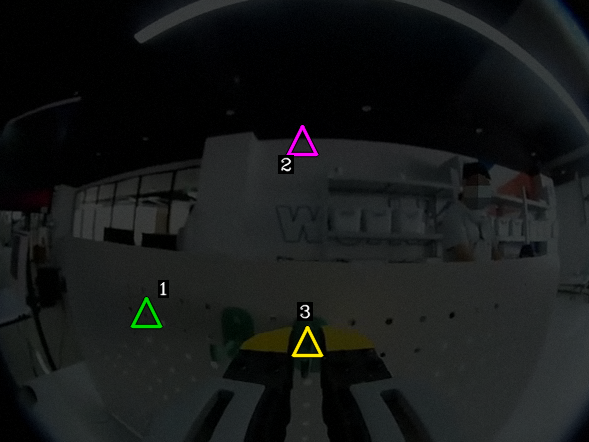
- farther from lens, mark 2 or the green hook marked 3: Mark 2
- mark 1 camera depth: 14.8 centimetres
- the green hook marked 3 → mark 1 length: 15.0 centimetres
